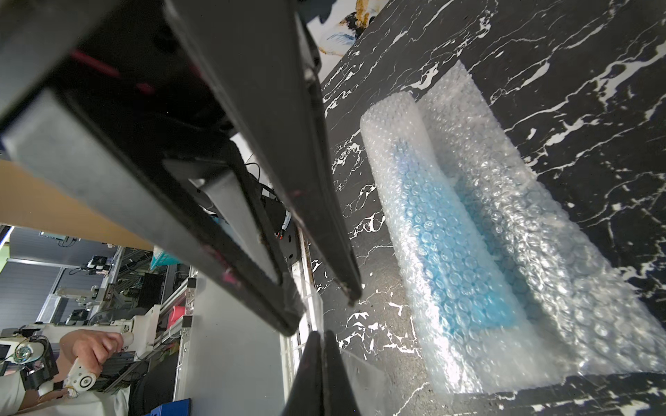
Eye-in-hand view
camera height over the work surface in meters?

0.273

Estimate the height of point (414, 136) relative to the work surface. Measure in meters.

0.040

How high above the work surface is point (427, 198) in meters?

0.053

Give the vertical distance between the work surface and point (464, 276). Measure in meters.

0.053

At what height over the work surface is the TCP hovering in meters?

0.195

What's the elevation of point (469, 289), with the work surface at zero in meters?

0.052

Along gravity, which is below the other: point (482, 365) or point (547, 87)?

point (547, 87)

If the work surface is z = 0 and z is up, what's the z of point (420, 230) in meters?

0.061

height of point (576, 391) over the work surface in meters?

0.000

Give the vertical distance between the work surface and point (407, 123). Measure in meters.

0.044

